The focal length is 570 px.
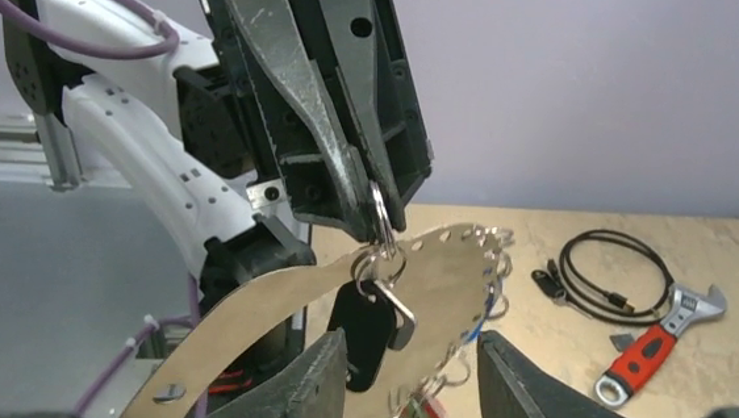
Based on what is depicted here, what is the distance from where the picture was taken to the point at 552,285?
65.8cm

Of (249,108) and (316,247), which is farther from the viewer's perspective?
(316,247)

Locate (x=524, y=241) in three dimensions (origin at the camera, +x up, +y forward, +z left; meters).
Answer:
(-0.042, 0.727, -0.201)

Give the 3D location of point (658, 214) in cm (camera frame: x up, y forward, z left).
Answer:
(-0.8, 80.4, -42.4)

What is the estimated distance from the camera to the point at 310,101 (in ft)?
0.609

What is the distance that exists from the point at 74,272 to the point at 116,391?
0.548ft

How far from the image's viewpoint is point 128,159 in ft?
1.595

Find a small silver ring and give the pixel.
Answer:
(383,220)

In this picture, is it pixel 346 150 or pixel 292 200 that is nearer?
pixel 346 150

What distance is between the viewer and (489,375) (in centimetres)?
11.1

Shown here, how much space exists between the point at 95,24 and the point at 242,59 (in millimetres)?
252

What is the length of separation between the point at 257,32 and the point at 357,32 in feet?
0.115

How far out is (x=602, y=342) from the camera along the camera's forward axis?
1.964ft

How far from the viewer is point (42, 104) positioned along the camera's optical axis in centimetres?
50.8

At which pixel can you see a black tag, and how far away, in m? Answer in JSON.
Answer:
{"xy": [362, 333], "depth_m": 0.168}

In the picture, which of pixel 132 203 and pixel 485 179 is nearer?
pixel 132 203

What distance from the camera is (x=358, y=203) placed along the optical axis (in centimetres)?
16.5

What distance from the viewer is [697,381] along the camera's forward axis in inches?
22.18

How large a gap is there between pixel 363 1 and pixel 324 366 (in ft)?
0.464
